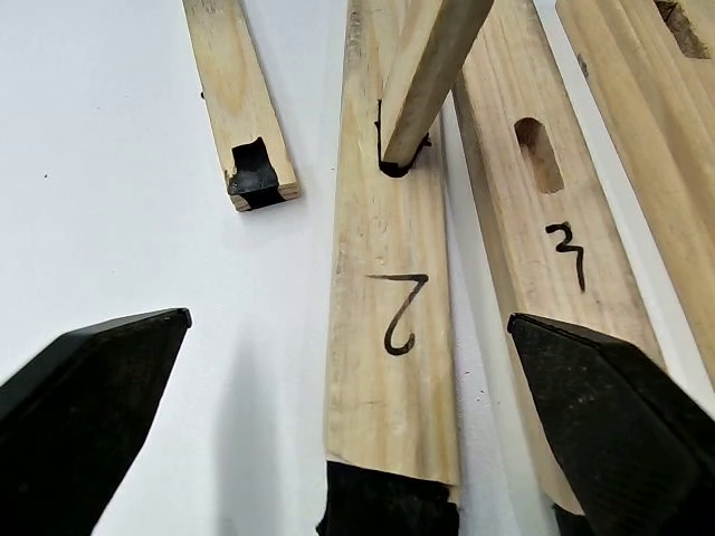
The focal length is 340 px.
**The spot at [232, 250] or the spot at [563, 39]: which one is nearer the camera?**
the spot at [232, 250]

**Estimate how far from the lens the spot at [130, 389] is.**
approx. 0.07 m

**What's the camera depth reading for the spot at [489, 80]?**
approx. 0.14 m

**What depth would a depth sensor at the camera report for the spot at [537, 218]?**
approx. 0.12 m

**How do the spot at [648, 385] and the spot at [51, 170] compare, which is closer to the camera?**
the spot at [648, 385]

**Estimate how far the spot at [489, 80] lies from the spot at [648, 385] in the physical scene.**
approx. 0.13 m

